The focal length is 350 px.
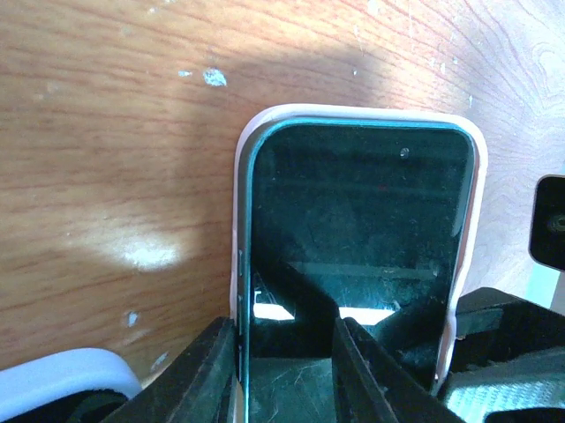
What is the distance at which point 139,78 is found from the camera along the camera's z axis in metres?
0.069

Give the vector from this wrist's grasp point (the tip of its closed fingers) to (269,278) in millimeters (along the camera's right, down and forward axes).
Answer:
(-4, -17, -1)

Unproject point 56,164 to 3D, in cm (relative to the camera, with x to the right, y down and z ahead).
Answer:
(-4.1, -0.9, 6.3)

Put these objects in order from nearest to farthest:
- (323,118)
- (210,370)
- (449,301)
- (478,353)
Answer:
(210,370)
(323,118)
(449,301)
(478,353)

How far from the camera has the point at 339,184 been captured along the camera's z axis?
92 millimetres

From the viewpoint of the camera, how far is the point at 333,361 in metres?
0.095

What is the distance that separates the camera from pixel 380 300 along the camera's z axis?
0.339 ft

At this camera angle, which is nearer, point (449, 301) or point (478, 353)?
point (449, 301)

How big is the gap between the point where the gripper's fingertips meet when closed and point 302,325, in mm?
7

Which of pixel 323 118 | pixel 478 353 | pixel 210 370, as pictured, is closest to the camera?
pixel 210 370

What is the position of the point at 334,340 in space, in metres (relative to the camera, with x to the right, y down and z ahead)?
(0.014, 0.033, 0.088)

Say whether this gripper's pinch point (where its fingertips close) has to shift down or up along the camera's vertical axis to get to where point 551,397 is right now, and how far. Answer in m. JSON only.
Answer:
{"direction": "down", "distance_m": 0.019}

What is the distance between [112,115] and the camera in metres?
0.067

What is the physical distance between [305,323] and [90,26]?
0.086m

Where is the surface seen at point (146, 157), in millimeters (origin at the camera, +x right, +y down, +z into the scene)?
(-29, -12, 74)

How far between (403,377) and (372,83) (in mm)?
100

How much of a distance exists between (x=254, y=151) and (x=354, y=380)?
56 mm

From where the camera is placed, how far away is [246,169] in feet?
0.285

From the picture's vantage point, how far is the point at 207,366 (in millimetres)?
67

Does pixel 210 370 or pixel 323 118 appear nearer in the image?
pixel 210 370

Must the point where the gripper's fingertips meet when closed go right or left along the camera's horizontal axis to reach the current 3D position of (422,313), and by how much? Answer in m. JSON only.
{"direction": "right", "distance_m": 0.044}

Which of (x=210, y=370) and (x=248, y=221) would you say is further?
(x=248, y=221)

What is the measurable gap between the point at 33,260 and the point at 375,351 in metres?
0.069

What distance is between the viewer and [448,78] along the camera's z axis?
0.544 feet

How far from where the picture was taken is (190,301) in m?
0.091

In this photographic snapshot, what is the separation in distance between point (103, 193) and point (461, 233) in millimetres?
97

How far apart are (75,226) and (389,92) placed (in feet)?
0.384
